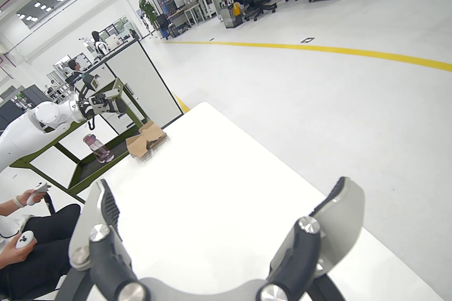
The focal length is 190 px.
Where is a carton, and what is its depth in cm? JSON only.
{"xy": [146, 139], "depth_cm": 67.2}
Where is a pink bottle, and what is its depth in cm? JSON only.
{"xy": [98, 148], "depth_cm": 108.9}
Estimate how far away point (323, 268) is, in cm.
7.5
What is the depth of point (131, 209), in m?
0.534
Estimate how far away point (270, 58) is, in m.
2.191
